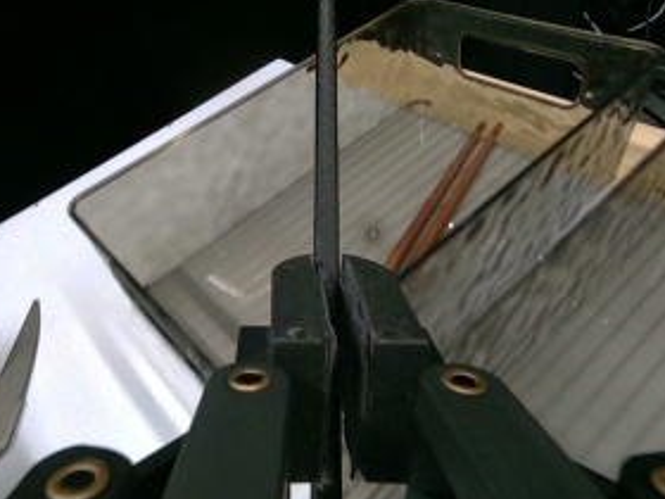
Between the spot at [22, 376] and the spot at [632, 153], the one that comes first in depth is the spot at [22, 376].
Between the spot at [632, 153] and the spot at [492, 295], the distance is 136 millimeters.
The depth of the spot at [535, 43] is 308 millimeters.
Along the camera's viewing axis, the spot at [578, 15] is 1172 millimeters out.
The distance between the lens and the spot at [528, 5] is 1204 millimeters.
